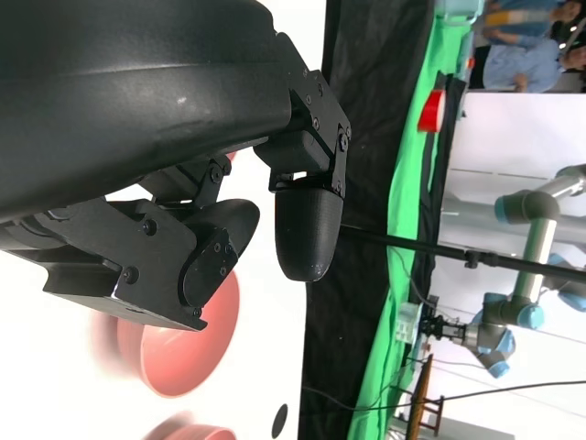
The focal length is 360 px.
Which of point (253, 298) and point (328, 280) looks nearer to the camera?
point (253, 298)

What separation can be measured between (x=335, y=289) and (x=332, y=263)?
2.66 inches

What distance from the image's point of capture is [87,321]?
10.59 inches

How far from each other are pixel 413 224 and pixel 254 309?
0.604m

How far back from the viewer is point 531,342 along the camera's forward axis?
1.975 m

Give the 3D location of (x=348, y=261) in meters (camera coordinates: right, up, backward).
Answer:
(0.130, -0.107, -0.938)

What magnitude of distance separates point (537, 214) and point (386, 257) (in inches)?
29.42

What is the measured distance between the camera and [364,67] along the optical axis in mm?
833

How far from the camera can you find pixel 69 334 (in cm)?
25.7

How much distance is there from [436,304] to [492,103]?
113.0 cm

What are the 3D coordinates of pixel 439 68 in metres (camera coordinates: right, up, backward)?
(0.352, 0.376, -0.892)

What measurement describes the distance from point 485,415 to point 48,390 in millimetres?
2439

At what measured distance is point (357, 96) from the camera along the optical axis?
0.852m

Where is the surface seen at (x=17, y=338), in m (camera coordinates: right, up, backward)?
(-0.176, -0.074, -0.225)

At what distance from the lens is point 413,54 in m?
0.794

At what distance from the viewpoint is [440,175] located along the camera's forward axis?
4.548ft

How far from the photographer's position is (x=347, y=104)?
86.0 centimetres

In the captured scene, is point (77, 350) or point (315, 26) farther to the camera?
point (315, 26)

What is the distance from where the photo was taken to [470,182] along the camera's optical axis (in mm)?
2095

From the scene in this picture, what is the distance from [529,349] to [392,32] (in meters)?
1.958

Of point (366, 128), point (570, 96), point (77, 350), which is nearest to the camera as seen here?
point (77, 350)

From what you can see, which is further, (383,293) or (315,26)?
(383,293)

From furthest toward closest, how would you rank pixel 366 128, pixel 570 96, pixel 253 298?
pixel 570 96
pixel 366 128
pixel 253 298
